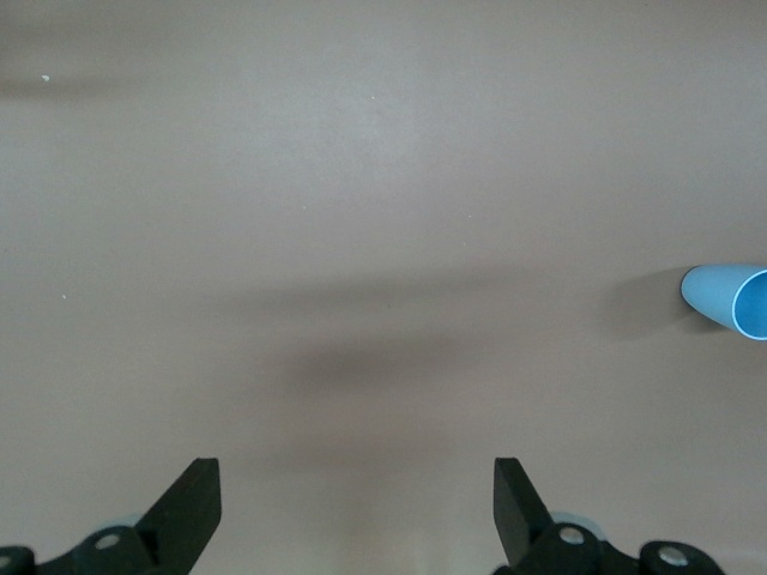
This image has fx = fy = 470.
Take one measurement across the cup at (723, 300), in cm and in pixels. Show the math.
Physical size ≈ 7.1 cm
Endpoints: (723, 265), (723, 325)
Size in pixels = 325 − 265 = 60 px
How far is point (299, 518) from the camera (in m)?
0.641
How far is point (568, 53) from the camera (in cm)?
51.4
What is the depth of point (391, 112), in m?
0.521
